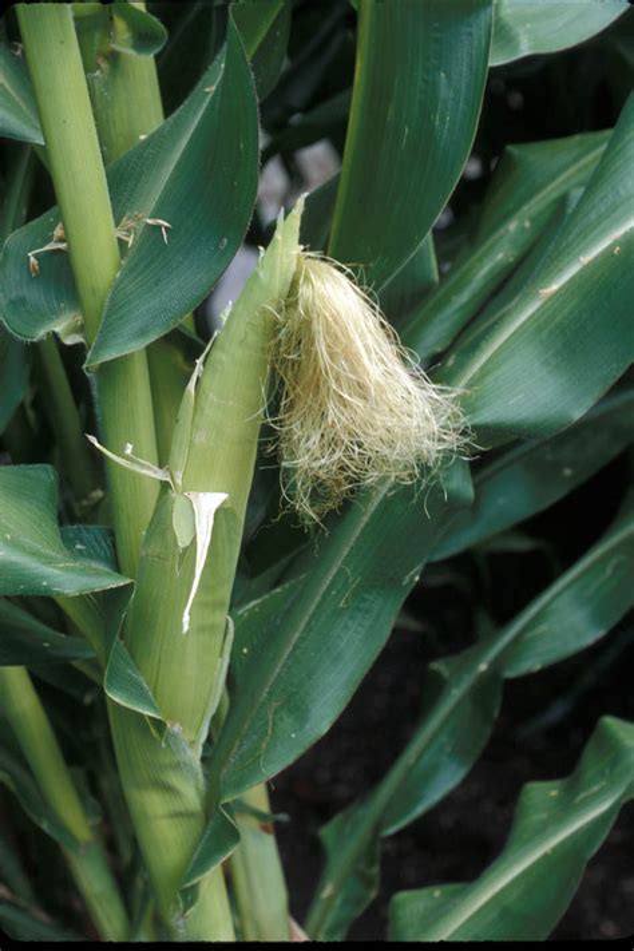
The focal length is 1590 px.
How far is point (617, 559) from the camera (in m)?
0.752
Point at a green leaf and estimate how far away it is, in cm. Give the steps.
Pixel: (325, 630)
Edge pixels: (224, 796), (459, 462)
Size in the image = √((459 - 224)² + (796 - 462)²) = 408 px
Real size ≈ 16.0 cm
Depth = focal length × real size / size in the image = 1590 × 16.0 / 408 = 62.4 cm
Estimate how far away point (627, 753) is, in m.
0.682
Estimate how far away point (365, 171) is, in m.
0.577
